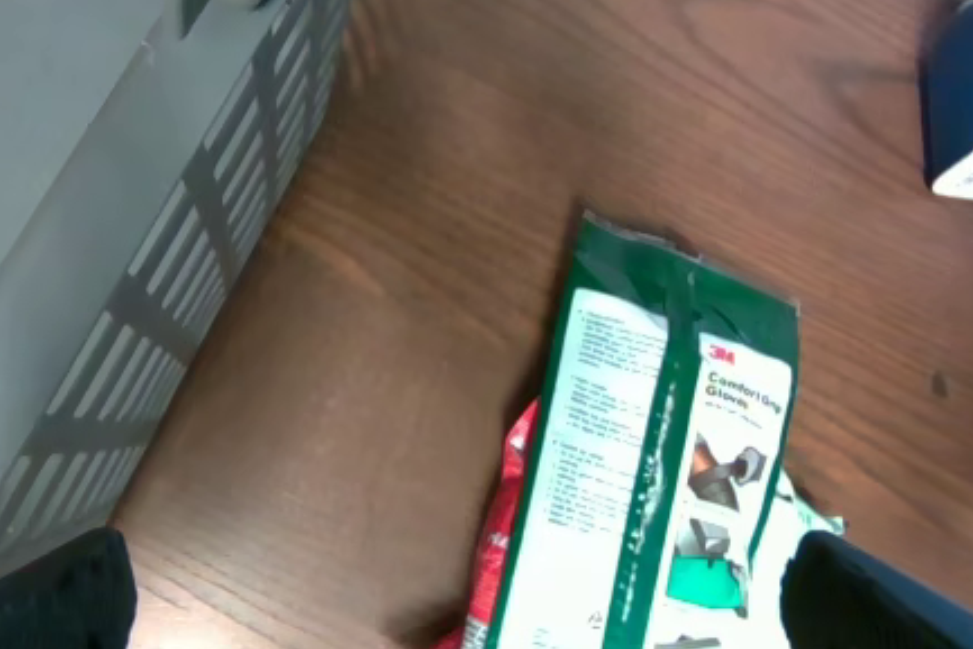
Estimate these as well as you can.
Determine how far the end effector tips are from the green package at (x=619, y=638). 10.7 inches.
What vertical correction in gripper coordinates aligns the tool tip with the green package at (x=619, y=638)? Down 8.1 inches.
